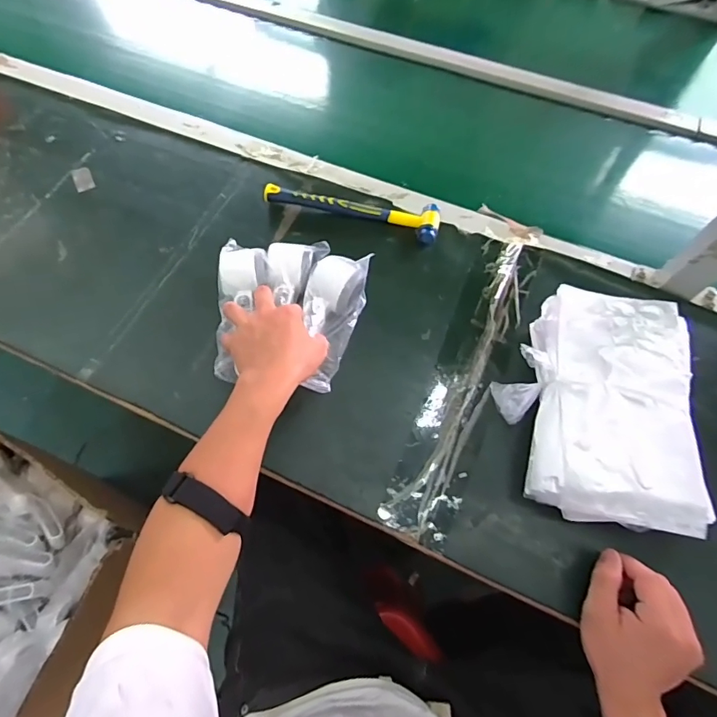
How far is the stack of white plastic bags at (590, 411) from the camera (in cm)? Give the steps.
Opposite edges: (602, 293), (602, 522)
Real size parallel to the image plane ≈ 24.5 cm
Size in the image = 522 - 293 = 229 px
Focal length ≈ 450 px
Distance = focal length · real size / size in the image = 450 · 24.5 / 229 = 48.1 cm
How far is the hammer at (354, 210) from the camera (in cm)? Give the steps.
Opposite edges: (263, 200), (440, 223)
Real size parallel to the image plane ≈ 24.7 cm
Size in the image = √((440 - 263)² + (223 - 200)²) = 178 px
Distance = focal length · real size / size in the image = 450 · 24.7 / 178 = 62.4 cm
